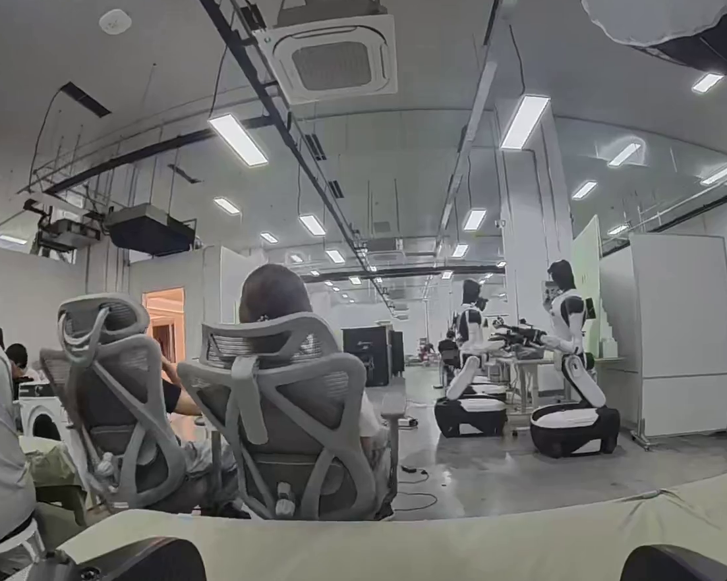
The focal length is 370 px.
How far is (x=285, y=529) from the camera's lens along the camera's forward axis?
780 mm

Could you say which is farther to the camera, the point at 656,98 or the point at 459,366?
the point at 656,98

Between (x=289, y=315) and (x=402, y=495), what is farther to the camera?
(x=402, y=495)

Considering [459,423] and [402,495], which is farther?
[459,423]

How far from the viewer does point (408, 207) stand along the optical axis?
325.75 inches

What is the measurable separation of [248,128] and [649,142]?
6.948 m

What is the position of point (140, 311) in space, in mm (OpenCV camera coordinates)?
(-725, 37, 1096)

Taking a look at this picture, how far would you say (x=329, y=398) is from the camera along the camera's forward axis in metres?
0.875

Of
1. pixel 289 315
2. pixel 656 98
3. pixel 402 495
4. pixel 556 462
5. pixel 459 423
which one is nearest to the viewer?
pixel 289 315

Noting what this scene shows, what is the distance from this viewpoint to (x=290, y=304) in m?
0.919

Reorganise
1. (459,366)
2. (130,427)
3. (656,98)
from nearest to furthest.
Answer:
1. (130,427)
2. (459,366)
3. (656,98)

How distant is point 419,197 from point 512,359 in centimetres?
531.2

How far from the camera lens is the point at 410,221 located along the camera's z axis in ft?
27.851

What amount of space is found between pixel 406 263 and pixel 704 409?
6560mm

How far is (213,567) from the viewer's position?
23.47 inches

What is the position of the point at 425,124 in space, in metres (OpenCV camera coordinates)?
(1.001, -2.994, 6.291)

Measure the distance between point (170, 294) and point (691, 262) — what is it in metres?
7.688

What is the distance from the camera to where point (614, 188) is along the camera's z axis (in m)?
6.189

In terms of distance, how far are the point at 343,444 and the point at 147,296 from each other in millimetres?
7046

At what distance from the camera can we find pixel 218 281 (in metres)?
6.531

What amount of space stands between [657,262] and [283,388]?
9.947 ft

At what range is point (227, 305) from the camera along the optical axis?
663.2cm

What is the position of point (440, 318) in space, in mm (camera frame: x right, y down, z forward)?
(1532, 542, 7361)
